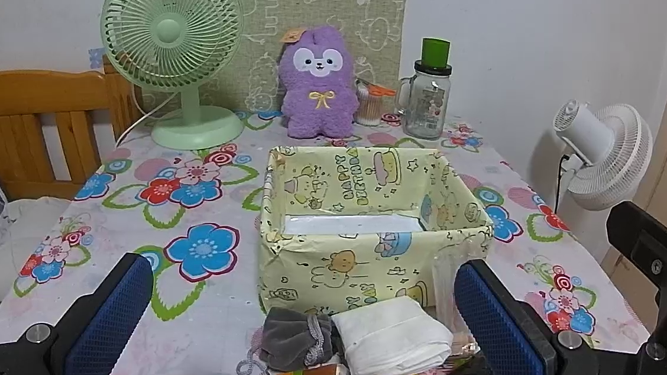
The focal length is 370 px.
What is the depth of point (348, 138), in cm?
66.3
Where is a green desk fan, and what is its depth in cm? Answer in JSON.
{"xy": [173, 48], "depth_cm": 48.5}
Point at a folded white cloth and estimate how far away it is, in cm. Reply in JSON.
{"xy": [392, 337], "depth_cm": 23.1}
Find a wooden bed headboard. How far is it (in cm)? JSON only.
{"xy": [3, 123], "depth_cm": 70.4}
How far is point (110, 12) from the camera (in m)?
0.455
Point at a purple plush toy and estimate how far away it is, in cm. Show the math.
Location: (319, 81)
Opposite edges: (280, 89), (355, 79)
Size in pixels = √((355 − 280)² + (89 − 79)²) = 76 px
Physical size ≈ 14.0 cm
Depth = focal length × physical size ÷ size in pixels = 370 × 14.0 ÷ 76 = 68.2 cm
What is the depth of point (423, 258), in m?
0.277
